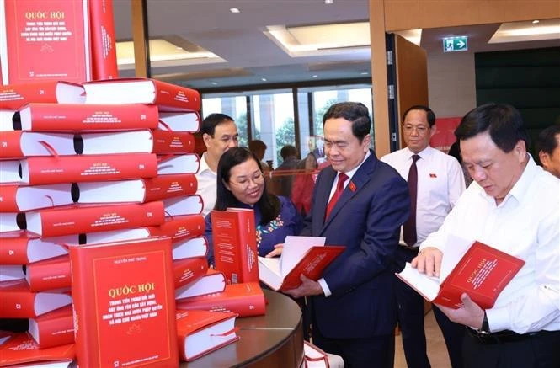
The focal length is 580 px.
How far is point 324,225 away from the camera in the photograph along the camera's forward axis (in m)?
2.36

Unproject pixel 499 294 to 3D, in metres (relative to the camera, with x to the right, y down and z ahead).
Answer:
(0.63, 0.32, 1.68)

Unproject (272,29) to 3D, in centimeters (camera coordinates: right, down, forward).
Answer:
(-9, -180, 675)

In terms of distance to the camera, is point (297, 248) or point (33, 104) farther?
point (297, 248)

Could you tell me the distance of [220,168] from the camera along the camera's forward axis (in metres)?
2.63

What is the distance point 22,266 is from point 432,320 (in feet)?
14.7

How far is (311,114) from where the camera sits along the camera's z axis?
9422 mm

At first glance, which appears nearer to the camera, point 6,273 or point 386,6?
point 6,273

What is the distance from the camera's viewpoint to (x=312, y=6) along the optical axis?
5.81m

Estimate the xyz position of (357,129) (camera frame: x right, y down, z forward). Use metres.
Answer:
(0.31, -0.22, 2.33)

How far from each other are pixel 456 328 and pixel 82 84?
273 cm

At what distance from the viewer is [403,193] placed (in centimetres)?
229

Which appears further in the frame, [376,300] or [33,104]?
[376,300]

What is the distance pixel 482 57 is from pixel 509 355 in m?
6.86

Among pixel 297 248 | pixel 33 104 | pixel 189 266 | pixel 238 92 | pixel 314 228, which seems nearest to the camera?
pixel 33 104

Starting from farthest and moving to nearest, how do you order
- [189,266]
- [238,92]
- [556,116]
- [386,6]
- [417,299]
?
[238,92]
[556,116]
[386,6]
[417,299]
[189,266]

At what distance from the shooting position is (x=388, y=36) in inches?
187

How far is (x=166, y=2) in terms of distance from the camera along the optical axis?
5504 mm

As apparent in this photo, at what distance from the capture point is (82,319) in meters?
1.00

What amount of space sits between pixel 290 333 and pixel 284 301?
0.34 meters

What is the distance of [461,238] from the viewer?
157 centimetres

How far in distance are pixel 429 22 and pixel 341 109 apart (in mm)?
2686

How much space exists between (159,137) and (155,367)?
0.53 metres
